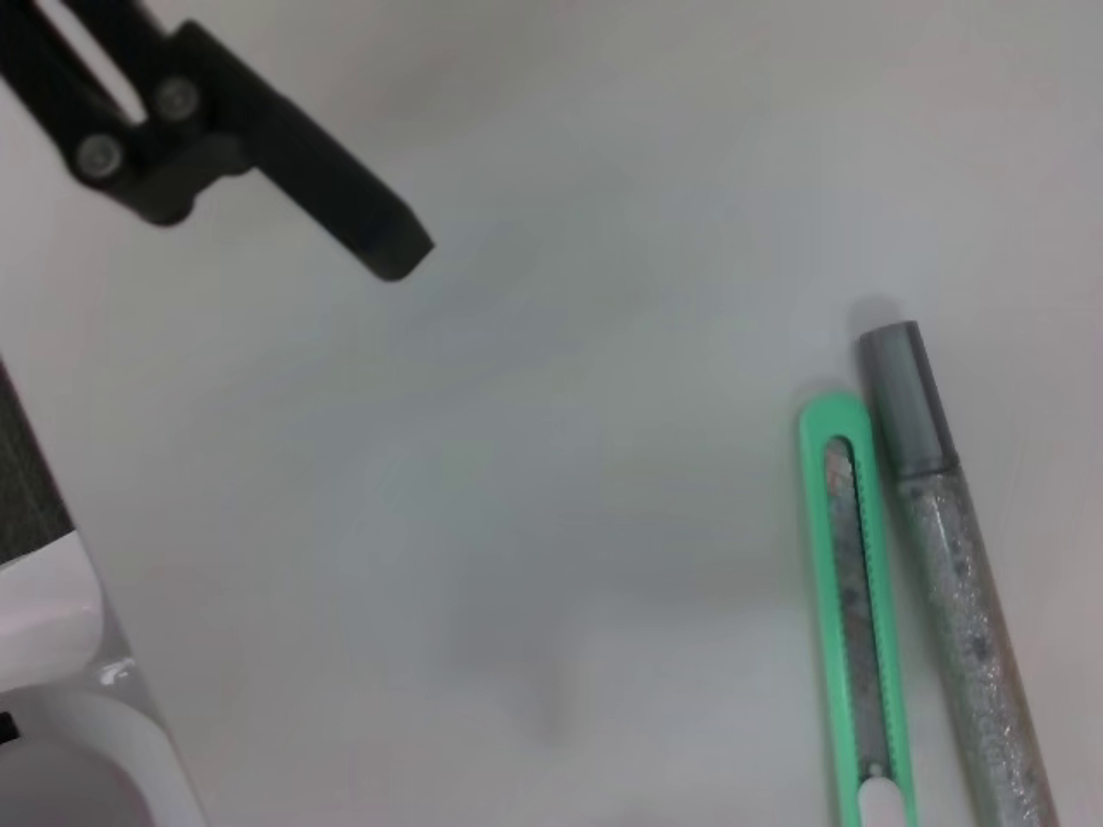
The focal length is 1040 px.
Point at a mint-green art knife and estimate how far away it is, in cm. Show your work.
Location: (836, 435)
Endpoints: (818, 616), (892, 607)
Size in pixels = √((892 - 818)² + (616 - 607)²) = 75 px
Actual size ≈ 1.5 cm
Distance = focal length × actual size / size in pixels = 1040 × 1.5 / 75 = 20.8 cm
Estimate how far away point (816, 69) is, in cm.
23.9
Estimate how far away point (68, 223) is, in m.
0.251
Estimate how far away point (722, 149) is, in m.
0.239
